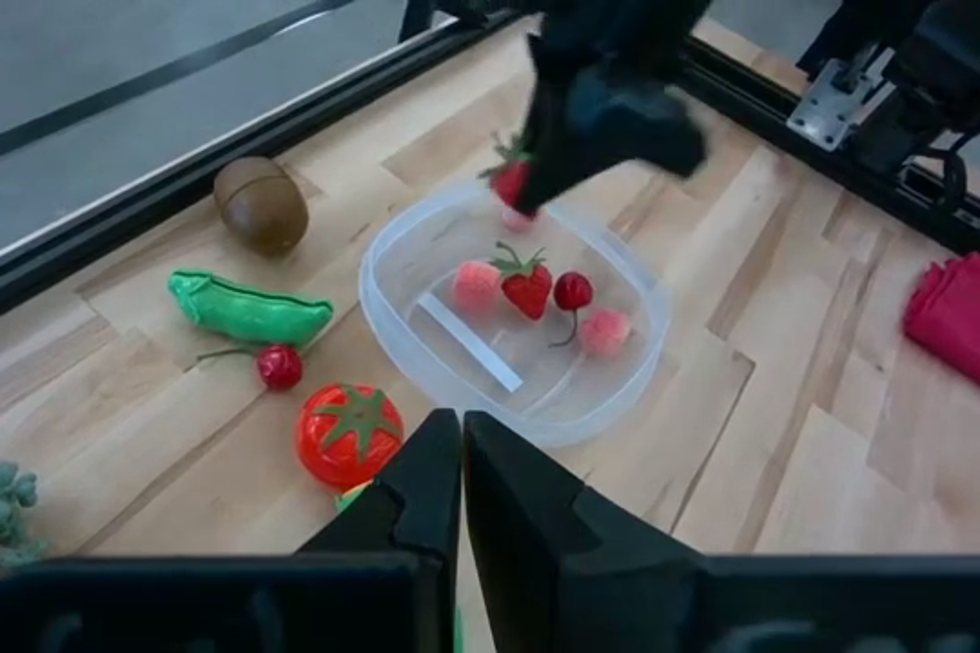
**In the camera view, does sliding the tupperware away from the green pea pod mean moving it right or left?**
right

**If the tupperware is struck on the side facing away from the cherry at pixel (282, 369), which way does it get knocked from the camera's view, right or left?**
left

**To look directly at the green pea pod, should a person facing the camera head-on turn right or left?**
right

**Should someone behind the camera, looking the same way, grab the cherry at pixel (282, 369) with their right or left hand to avoid reaching across their body?**
left

